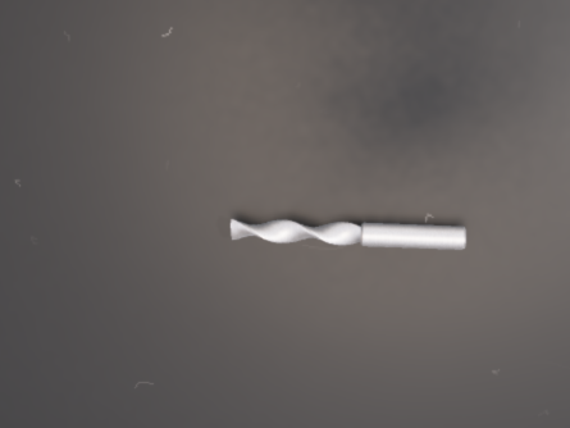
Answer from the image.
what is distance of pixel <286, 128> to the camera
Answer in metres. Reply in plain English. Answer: Pixel <286, 128> sits about 0.331 m away.
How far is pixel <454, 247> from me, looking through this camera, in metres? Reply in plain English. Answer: Its depth is about 0.326 m.
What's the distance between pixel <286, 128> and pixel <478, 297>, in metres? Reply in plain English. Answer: 0.125 m or so.
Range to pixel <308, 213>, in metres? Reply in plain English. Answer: Somewhere near 0.340 m.
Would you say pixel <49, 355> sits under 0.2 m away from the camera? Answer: no
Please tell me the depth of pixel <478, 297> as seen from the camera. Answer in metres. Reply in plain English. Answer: About 0.341 m from the camera.
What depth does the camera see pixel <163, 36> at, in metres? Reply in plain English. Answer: 0.327 m or so.
